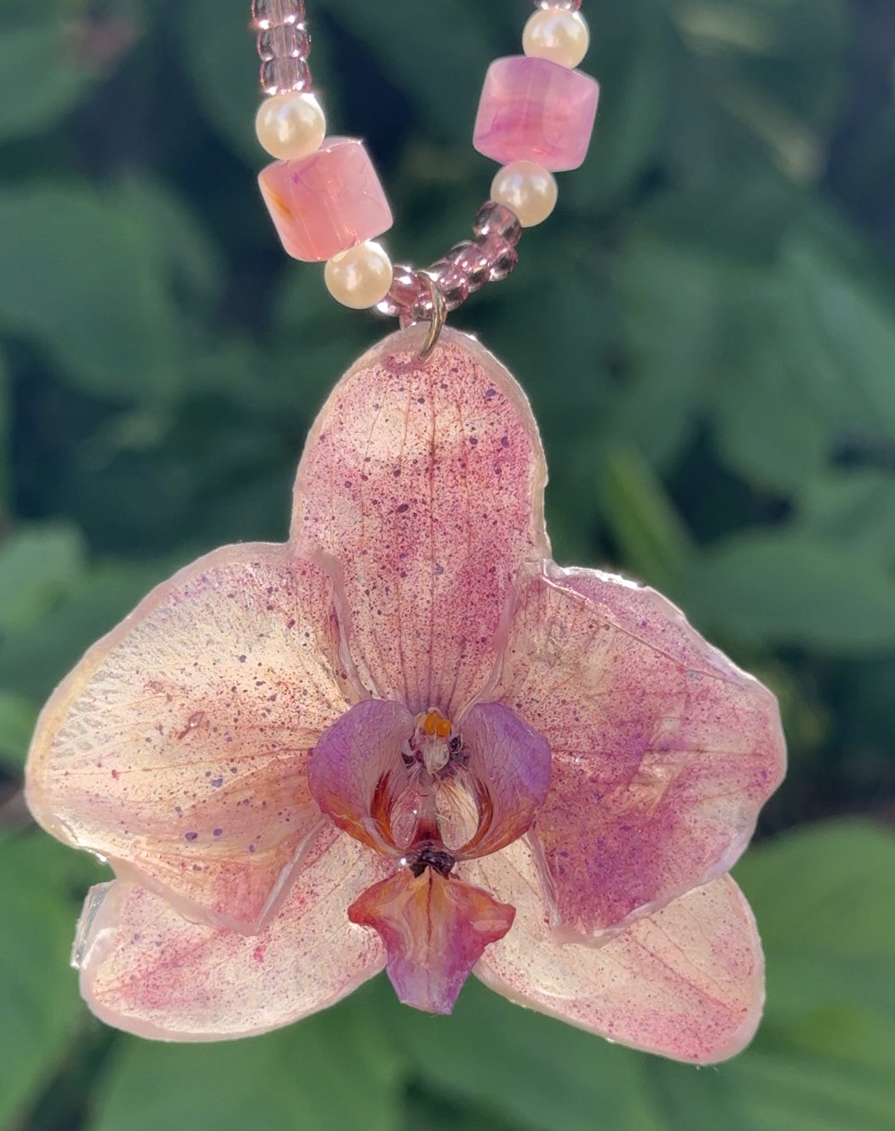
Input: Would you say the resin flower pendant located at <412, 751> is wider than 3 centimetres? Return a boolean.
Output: true
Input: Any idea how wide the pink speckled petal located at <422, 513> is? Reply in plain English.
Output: I'd say 1.7 centimetres.
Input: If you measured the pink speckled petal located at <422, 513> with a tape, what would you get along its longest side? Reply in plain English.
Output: It comes to about 2.6 centimetres.
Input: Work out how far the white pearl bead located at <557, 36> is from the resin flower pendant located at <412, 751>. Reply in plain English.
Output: Approximately 5.3 centimetres.
